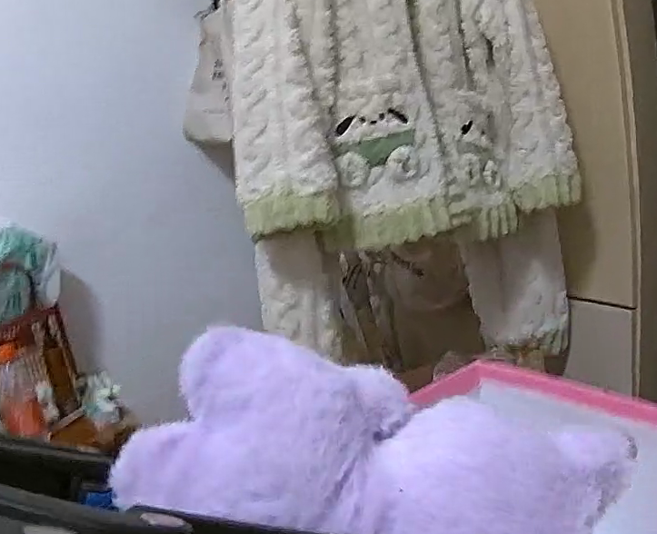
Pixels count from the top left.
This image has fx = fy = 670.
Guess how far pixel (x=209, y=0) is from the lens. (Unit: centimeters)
148

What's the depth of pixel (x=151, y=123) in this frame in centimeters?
144

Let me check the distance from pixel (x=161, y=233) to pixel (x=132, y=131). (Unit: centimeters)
24

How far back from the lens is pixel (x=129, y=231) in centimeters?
144

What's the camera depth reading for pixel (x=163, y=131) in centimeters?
146

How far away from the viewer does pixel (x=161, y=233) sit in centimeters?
149

